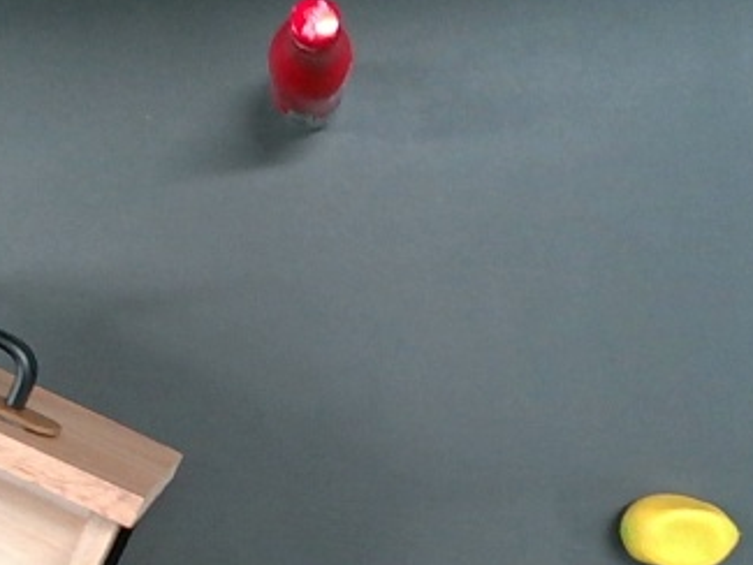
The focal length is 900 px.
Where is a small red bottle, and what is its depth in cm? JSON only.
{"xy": [309, 56], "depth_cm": 50.5}
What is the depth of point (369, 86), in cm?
66.0
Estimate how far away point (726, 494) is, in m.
0.692
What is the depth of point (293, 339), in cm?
67.9
